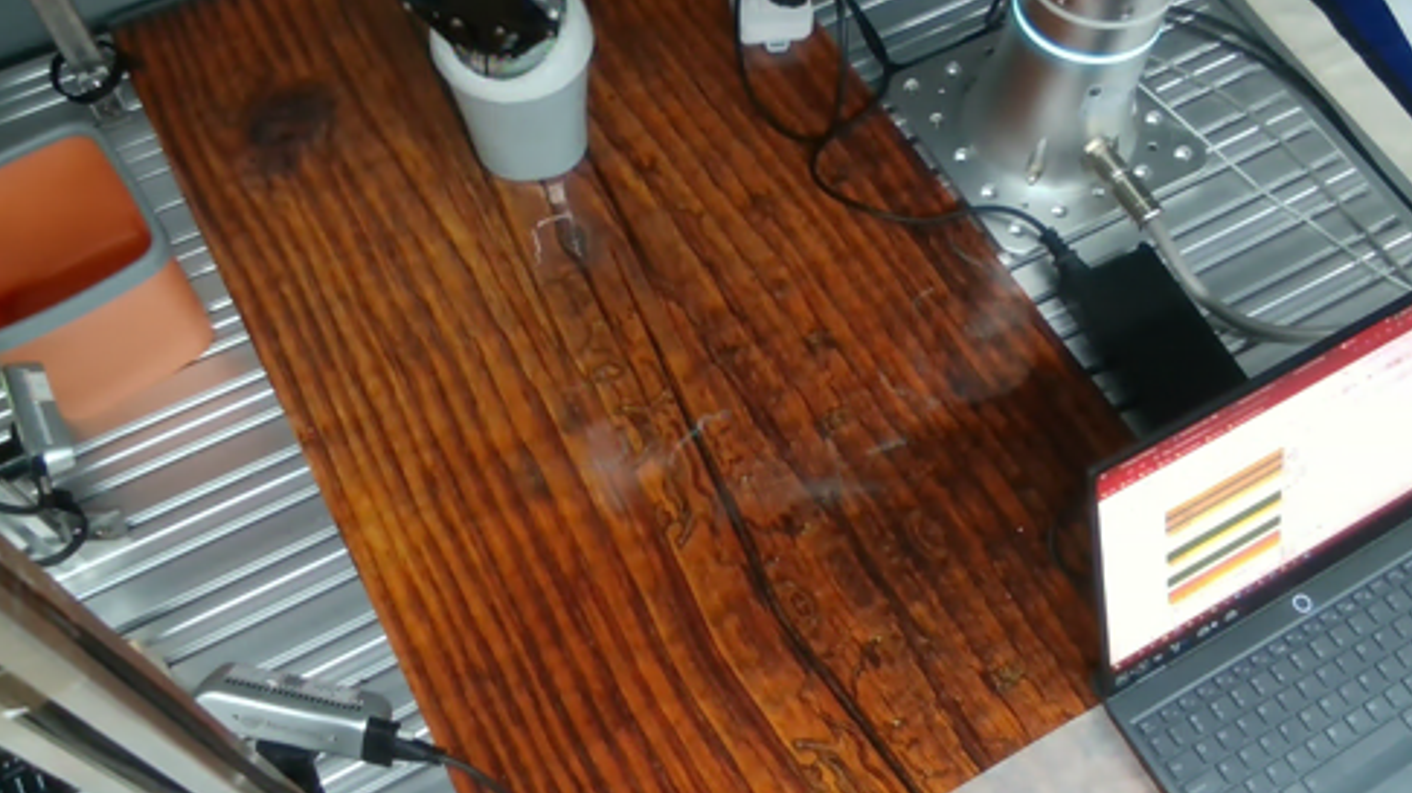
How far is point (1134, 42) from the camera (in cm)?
107.4
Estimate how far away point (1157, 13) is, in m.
1.05
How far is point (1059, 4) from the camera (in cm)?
104.5
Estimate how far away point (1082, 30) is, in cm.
105.5
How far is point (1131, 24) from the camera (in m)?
1.05
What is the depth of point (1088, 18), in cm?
104.2
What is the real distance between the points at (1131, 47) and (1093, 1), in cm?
7.4
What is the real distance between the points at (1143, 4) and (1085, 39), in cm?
5.2
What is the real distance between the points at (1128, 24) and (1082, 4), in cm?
4.5
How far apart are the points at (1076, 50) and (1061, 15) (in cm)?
3.7
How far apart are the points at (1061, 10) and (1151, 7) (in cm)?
6.8
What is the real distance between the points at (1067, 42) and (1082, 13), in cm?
3.5
